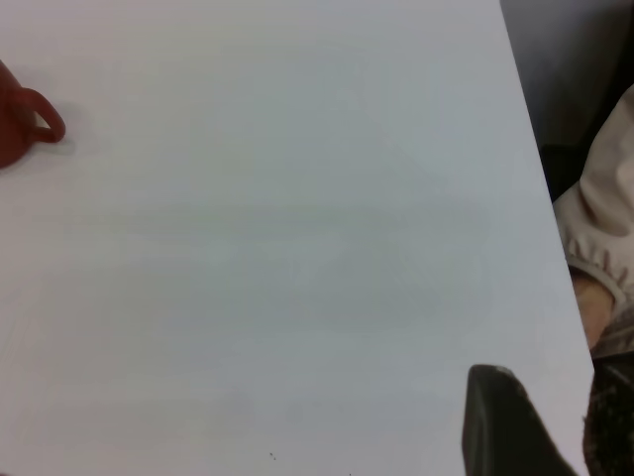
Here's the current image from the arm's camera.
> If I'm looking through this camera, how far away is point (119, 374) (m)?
0.469
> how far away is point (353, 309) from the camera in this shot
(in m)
0.494
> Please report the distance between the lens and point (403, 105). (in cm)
59.6
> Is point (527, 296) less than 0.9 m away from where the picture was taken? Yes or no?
Yes
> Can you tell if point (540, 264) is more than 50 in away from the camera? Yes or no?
No
